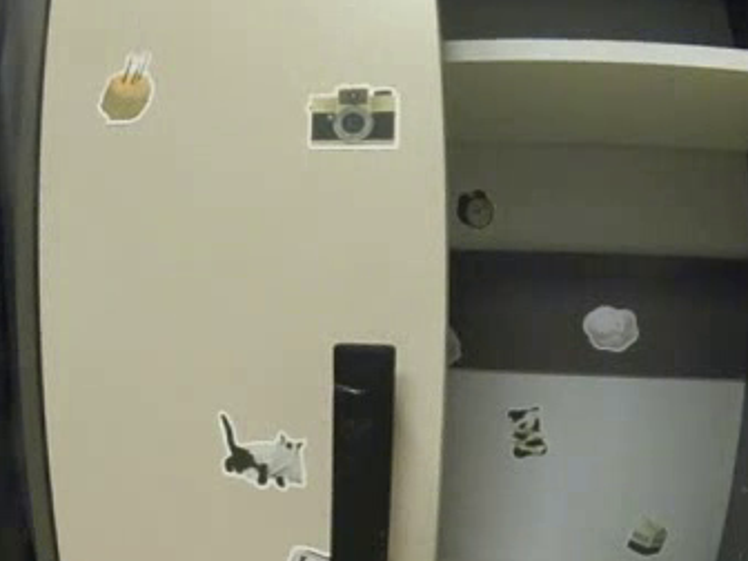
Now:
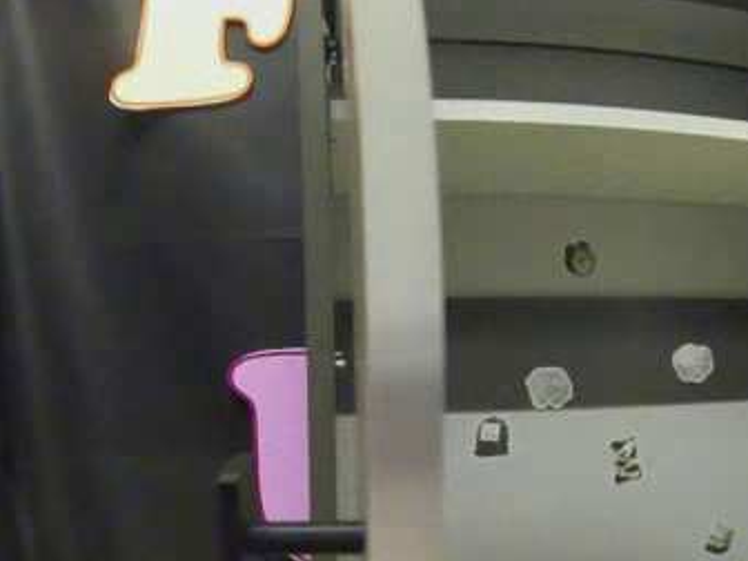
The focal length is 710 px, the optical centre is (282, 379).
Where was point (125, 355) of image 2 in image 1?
hidden
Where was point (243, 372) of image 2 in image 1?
hidden
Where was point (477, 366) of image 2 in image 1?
hidden
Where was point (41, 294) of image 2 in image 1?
hidden
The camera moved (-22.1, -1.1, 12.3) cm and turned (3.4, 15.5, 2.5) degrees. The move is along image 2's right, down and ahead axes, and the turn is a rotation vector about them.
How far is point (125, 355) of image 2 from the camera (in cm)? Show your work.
Match in image 1: hidden, so can't triangulate
Depth by eye ≈ 73.1 cm
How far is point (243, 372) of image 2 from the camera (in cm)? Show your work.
Match in image 1: hidden, so can't triangulate
Depth by eye ≈ 71.4 cm
